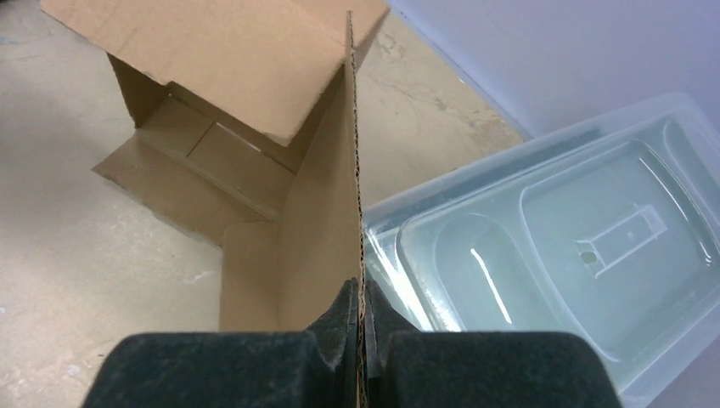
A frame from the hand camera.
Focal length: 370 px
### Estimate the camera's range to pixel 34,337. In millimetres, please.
321 mm.

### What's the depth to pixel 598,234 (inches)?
10.5 in.

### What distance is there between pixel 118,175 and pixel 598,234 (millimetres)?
449 mm.

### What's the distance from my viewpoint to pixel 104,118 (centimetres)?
40.2 cm.

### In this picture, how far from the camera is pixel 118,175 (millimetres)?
384 mm.

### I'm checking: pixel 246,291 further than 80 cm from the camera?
Nope.

